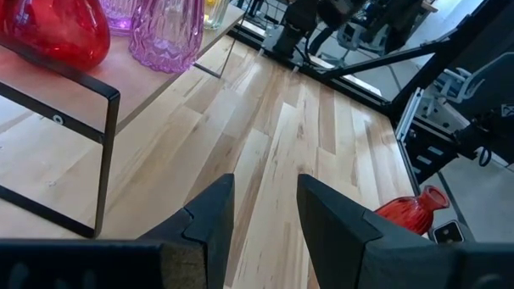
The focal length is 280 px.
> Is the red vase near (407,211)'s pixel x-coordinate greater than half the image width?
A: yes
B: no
A
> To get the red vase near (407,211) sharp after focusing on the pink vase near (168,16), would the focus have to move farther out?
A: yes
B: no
A
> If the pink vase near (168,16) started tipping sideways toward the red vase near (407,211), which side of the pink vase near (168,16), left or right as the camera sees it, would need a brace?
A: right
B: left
A
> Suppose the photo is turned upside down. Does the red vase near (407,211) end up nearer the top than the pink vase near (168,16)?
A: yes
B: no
A
